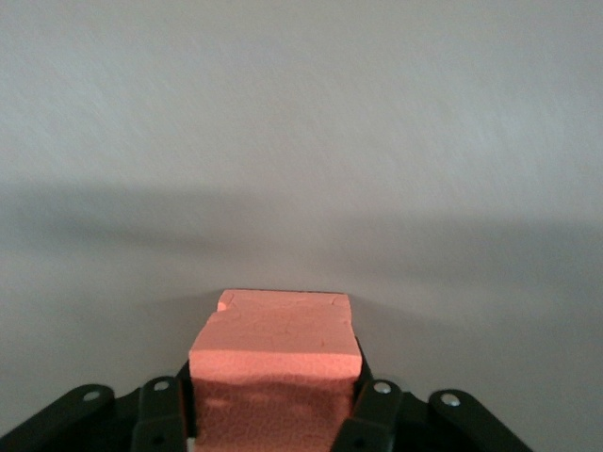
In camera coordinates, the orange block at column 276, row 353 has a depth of 5 in.
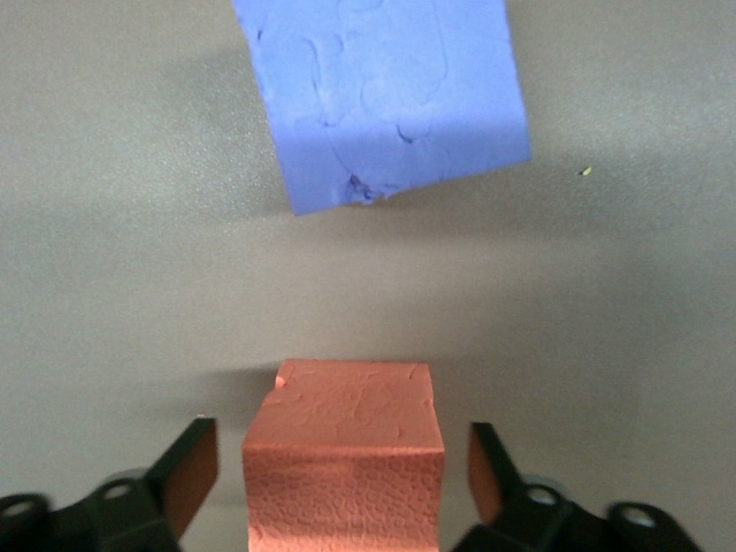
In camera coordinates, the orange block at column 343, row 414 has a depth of 6 in.
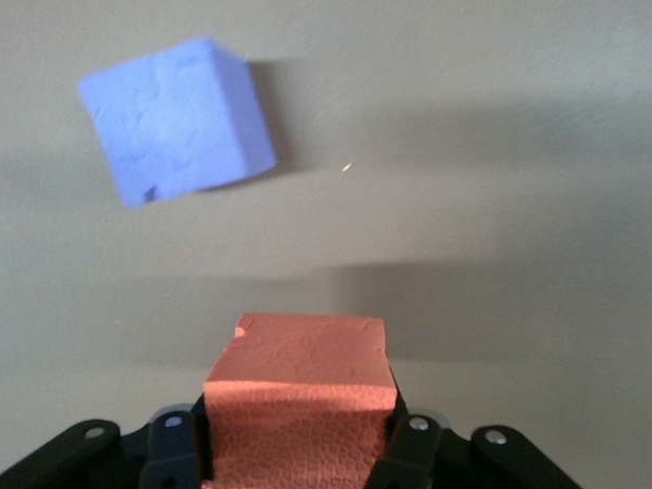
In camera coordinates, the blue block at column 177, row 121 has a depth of 7 in.
